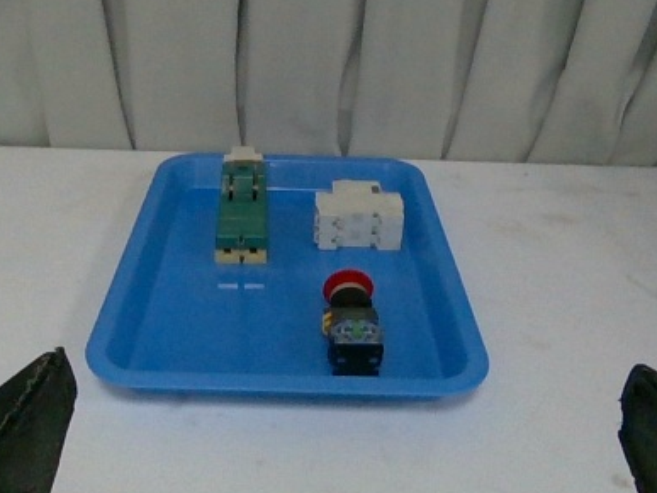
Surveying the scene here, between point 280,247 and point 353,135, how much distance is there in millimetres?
202

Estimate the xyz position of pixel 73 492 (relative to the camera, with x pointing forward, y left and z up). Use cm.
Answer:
(38.7, 14.7, -14.2)

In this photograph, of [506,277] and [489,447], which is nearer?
[489,447]

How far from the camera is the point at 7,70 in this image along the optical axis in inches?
27.19

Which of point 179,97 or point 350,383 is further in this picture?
point 179,97

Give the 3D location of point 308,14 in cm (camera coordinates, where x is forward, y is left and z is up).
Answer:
(66.7, 2.1, 23.1)

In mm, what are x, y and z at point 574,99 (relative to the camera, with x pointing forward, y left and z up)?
(717, -255, 153)

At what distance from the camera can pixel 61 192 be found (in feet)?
2.16

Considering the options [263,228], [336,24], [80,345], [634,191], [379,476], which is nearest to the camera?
[379,476]

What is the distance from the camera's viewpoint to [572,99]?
717 mm

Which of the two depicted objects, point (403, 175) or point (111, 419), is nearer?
point (111, 419)

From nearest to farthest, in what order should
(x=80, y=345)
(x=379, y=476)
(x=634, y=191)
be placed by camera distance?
(x=379, y=476)
(x=80, y=345)
(x=634, y=191)

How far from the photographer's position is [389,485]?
409 millimetres

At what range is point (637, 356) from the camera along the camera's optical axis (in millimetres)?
520

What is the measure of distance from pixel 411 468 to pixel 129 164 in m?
0.46

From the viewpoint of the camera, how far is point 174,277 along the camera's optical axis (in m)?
0.56

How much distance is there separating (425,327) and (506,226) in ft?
0.62

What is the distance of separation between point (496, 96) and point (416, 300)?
284mm

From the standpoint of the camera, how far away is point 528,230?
65.9cm

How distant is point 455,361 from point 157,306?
0.750 ft

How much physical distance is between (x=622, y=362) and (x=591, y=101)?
31.8 centimetres

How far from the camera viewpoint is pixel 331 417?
1.485 ft

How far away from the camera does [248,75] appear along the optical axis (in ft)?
2.31
